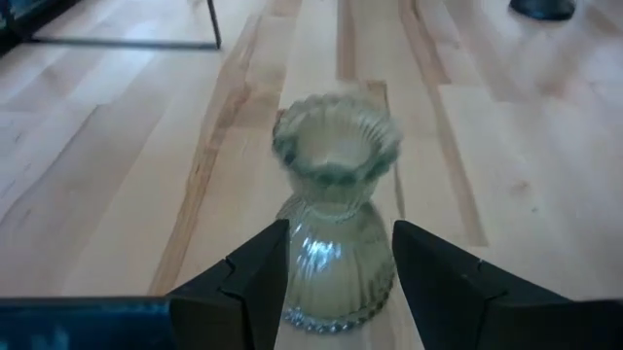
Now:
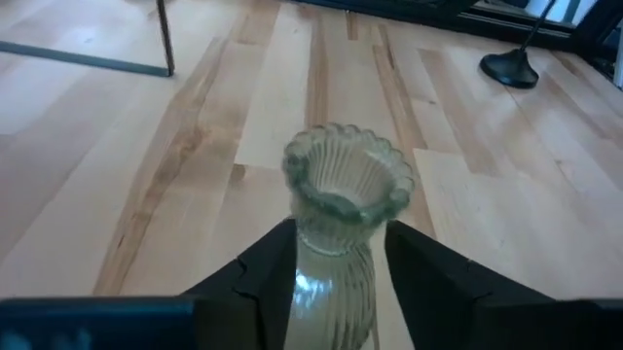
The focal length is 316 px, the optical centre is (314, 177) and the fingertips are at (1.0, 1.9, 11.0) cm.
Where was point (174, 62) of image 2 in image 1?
[221, 37]
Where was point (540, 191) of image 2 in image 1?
[569, 111]
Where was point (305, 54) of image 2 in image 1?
[332, 17]
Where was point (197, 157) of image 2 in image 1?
[247, 107]
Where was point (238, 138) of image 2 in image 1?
[280, 90]
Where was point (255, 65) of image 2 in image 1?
[288, 32]
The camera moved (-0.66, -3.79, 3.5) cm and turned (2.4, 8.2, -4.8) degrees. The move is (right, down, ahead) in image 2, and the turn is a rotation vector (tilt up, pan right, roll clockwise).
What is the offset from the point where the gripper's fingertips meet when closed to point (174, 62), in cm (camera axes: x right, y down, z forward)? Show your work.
Match in image 1: (221, 37)
Lens distortion: small
Corrected for the turn = (221, 37) rotated by (-2.4, -8.2, 4.8) degrees = (184, 36)
Parallax in y = 36 - 62 = -26 px
Pixels from centre = 36 - 177 = -141 px
Depth = (focal length * move down - pixels from centre * move ahead) / parallax = (316 * (-3.79) - (-141) * 3.5) / (-26) = (-1197.64 - (-493.5)) / (-26) = -704.14 / (-26) = 27.1 cm
Right of the camera = (x - centre x) * depth / focal length = (174 - 314) * 27.1 / 316 = -12.0 cm
Down from the camera = (y - centre y) * depth / focal length = (62 - 177) * 27.1 / 316 = -9.9 cm
From the fingertips = (right, down, depth) - fingertips = (-12.0, -9.9, 27.1) - (1.0, 1.9, 11.0) = (-13.0, -11.8, 16.1) cm
Between the fingers? no
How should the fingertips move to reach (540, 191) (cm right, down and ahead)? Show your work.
Match in image 1: (569, 111)
Lens distortion: small
Corrected for the turn = (569, 111) rotated by (-2.4, -8.2, 4.8) degrees = (504, 148)
Parallax in y = 148 - 191 = -43 px
Pixels from centre = 148 - 177 = -29 px
Depth = (focal length * move down - pixels from centre * move ahead) / parallax = (316 * (-3.79) - (-29) * 3.5) / (-43) = (-1197.64 - (-101.5)) / (-43) = -1096.14 / (-43) = 25.5 cm
Right of the camera ≈ 18.5 cm
Down from the camera ≈ 1.1 cm
From the fingertips = (right, down, depth) - fingertips = (18.5, 1.1, 25.5) - (1.0, 1.9, 11.0) = (17.5, -0.8, 14.5) cm
Between the fingers? no
